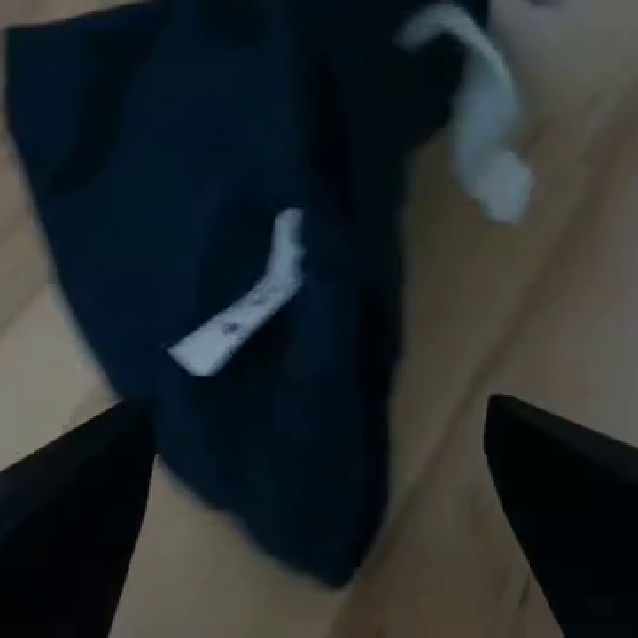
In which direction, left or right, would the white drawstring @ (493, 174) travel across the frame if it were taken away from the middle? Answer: Right.
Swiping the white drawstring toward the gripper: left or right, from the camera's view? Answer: Left.
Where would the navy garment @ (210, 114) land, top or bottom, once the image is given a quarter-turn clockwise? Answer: Top.
